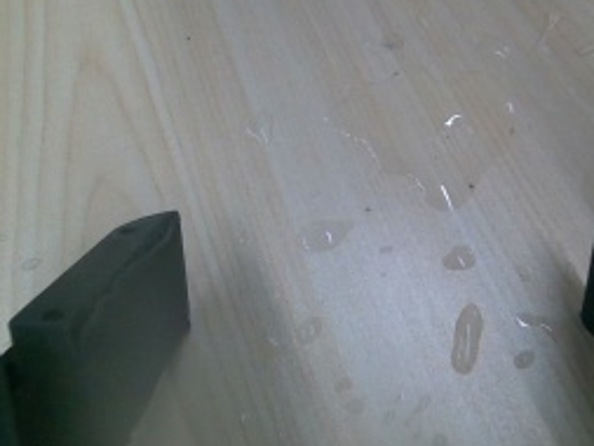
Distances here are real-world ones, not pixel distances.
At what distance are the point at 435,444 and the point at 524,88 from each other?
3.52 inches

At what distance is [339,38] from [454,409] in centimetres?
9.9

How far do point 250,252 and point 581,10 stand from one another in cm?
11.6

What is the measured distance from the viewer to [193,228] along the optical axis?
0.12 metres

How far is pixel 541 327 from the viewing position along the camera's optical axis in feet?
0.32

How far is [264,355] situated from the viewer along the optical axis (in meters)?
0.10

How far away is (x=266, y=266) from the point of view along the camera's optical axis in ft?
0.36

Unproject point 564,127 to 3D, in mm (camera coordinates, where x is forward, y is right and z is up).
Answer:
(119, 66, 23)

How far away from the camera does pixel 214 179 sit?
0.396 feet

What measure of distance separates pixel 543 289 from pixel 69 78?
0.13 metres

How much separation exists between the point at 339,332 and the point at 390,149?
46 millimetres

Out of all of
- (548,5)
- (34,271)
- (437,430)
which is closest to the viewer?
(437,430)

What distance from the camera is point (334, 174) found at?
11.8 centimetres

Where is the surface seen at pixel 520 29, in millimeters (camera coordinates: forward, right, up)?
(136, 62, 54)

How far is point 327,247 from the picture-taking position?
0.362ft

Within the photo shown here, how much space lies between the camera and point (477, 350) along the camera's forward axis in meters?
0.10

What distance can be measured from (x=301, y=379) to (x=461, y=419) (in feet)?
0.10

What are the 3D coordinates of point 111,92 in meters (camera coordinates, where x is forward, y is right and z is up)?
(0.136, -0.048, 0.034)

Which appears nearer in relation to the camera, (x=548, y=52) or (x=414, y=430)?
(x=414, y=430)

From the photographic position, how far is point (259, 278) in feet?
0.36

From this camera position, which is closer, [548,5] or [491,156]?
[491,156]

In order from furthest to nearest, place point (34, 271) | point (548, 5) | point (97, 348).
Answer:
point (548, 5) → point (34, 271) → point (97, 348)

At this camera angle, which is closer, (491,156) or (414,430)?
(414,430)
